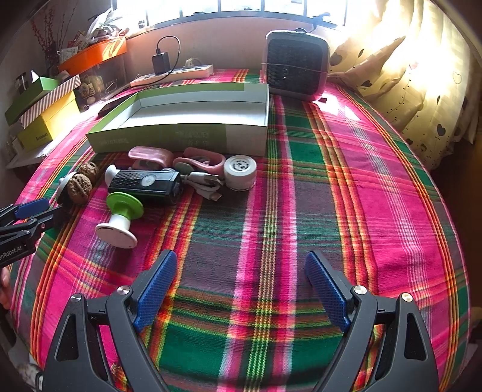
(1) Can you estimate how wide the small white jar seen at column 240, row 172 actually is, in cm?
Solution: 2.6 cm
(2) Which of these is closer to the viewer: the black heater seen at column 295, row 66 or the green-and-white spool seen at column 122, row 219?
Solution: the green-and-white spool
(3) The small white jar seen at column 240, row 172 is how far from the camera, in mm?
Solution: 143 mm
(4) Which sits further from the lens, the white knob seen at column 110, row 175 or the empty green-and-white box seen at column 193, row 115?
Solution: the empty green-and-white box
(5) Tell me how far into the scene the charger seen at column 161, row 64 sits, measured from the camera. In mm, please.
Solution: 387 mm
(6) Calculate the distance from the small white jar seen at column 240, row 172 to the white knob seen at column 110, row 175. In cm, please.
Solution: 12.3 cm
